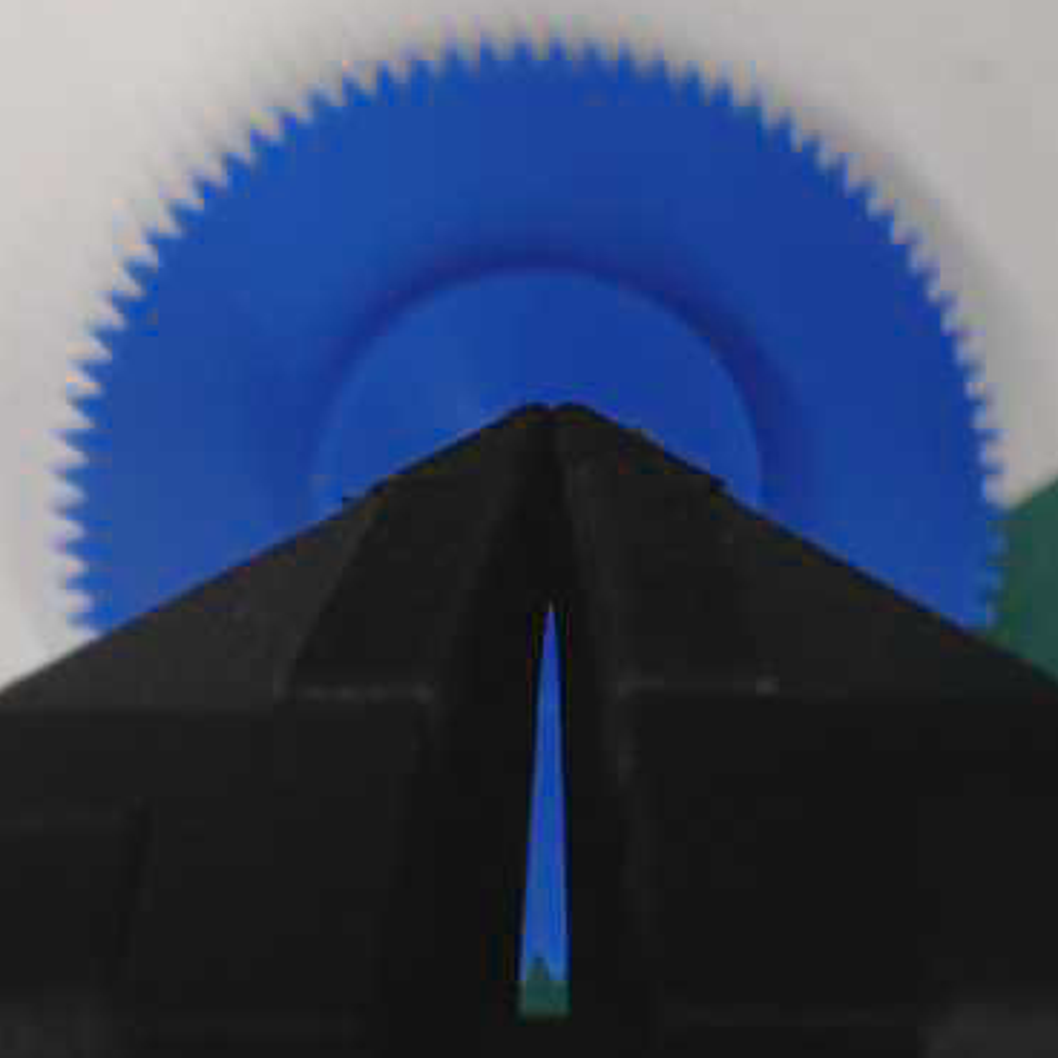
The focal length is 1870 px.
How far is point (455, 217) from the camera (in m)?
0.258
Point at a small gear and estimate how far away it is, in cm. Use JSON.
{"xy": [513, 268], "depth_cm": 25.9}
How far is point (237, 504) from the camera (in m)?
0.256
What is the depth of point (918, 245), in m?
0.255
